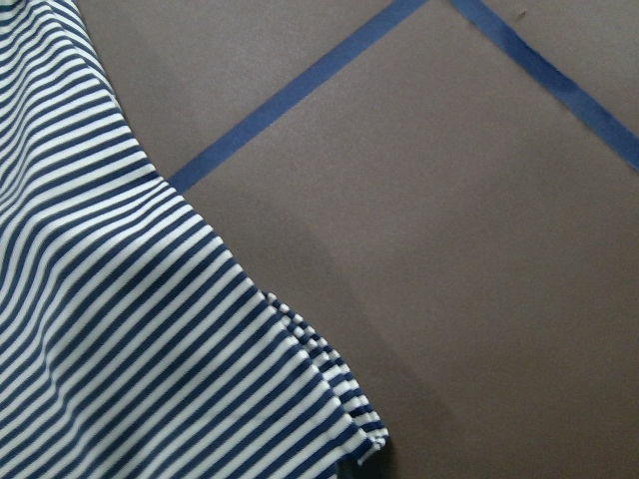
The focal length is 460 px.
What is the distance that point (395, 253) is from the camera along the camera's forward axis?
0.179 m

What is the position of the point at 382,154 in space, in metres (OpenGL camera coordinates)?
(0.025, 0.034, -0.189)

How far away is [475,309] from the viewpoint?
6.68 inches

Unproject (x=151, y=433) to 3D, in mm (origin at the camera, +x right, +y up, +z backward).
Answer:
(-59, -68, -161)

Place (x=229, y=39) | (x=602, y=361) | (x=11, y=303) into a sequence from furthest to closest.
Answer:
1. (x=229, y=39)
2. (x=11, y=303)
3. (x=602, y=361)

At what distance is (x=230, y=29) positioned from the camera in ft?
0.702

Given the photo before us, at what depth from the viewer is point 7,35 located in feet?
0.729

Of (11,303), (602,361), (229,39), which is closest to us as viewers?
(602,361)

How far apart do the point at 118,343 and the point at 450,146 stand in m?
0.146

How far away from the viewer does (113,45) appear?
0.222 metres

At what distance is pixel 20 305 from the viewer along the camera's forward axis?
182 mm

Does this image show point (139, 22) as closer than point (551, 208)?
No

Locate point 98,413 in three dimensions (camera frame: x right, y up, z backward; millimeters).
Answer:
(-78, -62, -162)

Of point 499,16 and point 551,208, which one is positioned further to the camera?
point 499,16

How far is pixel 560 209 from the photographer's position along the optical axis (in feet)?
0.568

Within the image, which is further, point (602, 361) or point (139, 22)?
point (139, 22)

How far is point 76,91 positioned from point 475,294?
187 millimetres

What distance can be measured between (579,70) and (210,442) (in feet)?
0.653

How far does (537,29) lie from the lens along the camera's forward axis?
19.1 centimetres

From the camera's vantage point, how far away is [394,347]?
17.1 cm

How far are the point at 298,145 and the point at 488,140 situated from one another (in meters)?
0.077

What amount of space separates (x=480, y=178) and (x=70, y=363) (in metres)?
0.167

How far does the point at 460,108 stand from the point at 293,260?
92 mm
